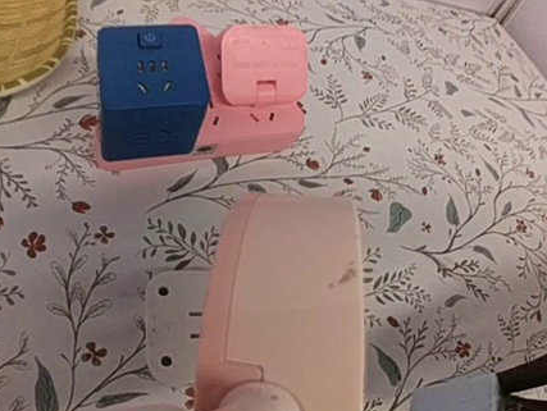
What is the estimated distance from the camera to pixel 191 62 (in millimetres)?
232

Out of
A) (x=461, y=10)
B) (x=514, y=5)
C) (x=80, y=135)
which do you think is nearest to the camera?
(x=80, y=135)

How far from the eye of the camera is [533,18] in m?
0.651

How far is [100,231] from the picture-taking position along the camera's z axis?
0.852 ft

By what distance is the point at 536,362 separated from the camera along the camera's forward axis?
0.176 metres

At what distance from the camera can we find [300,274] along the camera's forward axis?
7.4cm

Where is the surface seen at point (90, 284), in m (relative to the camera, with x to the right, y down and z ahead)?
(-0.108, 0.046, 0.239)

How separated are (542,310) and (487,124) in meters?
0.223

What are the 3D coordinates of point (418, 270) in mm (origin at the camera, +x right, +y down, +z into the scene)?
(109, 48, 313)

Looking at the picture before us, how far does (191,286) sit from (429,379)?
0.170 metres

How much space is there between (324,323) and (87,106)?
0.300m

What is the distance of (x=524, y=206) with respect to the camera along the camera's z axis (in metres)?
0.396

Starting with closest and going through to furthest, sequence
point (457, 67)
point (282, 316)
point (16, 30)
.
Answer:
point (282, 316), point (16, 30), point (457, 67)

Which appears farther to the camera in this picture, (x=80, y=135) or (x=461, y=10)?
(x=461, y=10)

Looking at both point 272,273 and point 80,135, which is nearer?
point 272,273

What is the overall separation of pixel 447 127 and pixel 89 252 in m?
0.357

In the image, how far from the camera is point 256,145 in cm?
31.5

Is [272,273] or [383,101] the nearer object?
[272,273]

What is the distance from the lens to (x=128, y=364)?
0.221 m

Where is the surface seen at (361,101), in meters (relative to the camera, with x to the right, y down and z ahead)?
(0.083, -0.099, 0.402)

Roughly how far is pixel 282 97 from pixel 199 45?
8.4cm

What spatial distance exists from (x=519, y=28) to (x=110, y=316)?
2.664ft

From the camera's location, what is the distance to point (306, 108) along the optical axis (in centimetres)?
37.3
